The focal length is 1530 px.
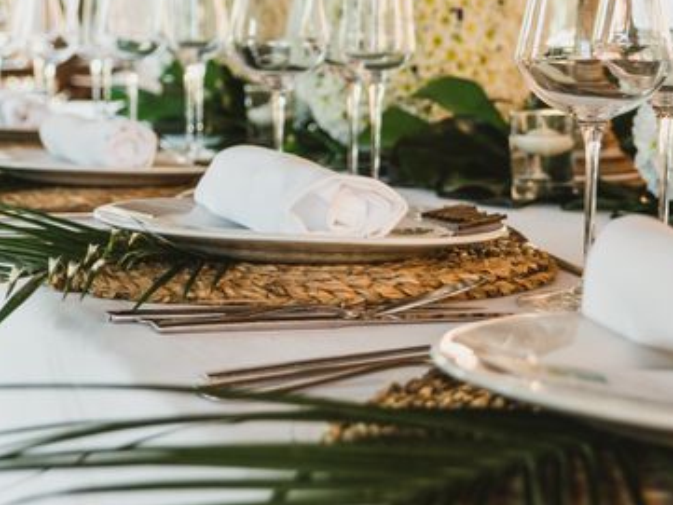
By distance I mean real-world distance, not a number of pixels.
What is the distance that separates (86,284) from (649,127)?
0.67 meters

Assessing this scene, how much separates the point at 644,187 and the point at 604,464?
1074 mm

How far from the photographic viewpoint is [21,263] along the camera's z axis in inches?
43.1

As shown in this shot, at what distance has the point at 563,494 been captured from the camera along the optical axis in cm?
55

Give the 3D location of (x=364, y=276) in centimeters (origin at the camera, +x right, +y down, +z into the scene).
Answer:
(2, 2, 105)

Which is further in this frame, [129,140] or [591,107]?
[129,140]

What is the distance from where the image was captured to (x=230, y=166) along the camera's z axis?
1176 mm

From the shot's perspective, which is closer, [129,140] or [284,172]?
[284,172]

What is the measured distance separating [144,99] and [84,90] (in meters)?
3.14

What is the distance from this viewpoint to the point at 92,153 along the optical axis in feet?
5.25

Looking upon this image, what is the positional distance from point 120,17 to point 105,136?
564 millimetres

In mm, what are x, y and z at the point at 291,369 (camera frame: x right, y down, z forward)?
(-24, 62, 811)

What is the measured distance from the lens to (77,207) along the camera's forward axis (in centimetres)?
146

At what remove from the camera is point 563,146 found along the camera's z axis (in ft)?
5.16

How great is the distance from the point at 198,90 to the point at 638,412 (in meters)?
1.47

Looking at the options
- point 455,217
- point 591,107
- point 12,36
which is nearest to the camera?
point 591,107

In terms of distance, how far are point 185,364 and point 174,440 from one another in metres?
0.15

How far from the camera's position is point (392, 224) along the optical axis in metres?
1.10

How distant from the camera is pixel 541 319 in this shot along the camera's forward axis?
2.64ft

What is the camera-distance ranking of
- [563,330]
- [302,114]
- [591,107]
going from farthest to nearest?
[302,114]
[591,107]
[563,330]

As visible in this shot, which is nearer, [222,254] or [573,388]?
[573,388]

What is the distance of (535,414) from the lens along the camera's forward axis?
2.14ft

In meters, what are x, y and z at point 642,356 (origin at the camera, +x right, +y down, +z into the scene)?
(0.15, 0.05, 0.75)
